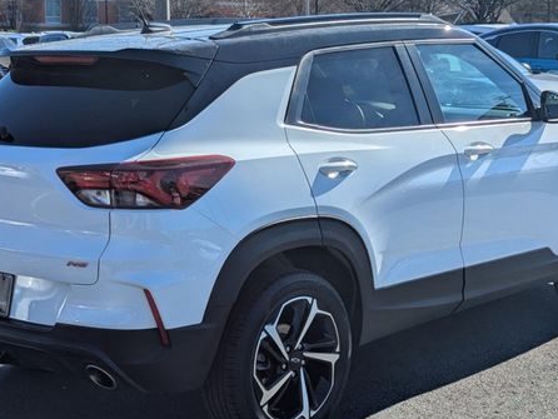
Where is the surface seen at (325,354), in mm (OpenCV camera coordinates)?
(211, 653, 3906)

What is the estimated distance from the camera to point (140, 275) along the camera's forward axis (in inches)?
127

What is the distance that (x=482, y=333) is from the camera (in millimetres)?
5337

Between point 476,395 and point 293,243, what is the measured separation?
4.73 ft

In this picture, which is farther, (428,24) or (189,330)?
(428,24)

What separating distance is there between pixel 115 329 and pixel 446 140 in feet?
6.53

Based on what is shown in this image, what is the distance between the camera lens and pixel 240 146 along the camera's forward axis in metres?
3.52

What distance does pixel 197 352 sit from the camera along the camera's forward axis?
11.1ft

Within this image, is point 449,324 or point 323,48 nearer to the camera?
point 323,48

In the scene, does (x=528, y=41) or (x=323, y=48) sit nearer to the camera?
(x=323, y=48)

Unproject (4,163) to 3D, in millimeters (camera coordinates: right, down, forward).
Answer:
(-1127, -190, 3549)

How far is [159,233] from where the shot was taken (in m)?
3.24

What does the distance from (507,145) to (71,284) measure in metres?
2.51

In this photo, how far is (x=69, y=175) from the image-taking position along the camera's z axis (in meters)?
3.33

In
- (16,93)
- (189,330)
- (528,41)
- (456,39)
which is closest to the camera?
(189,330)

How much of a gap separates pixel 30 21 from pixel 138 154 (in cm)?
6951

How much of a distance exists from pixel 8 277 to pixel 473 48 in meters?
2.81

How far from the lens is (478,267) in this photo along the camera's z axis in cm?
455

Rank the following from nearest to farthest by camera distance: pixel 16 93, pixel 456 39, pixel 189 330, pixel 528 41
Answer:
pixel 189 330 < pixel 16 93 < pixel 456 39 < pixel 528 41

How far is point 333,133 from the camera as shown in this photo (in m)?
3.89

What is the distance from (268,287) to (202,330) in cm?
39

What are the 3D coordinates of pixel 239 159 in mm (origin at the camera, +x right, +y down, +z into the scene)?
(-158, -201, 3475)

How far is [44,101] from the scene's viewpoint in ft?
12.4
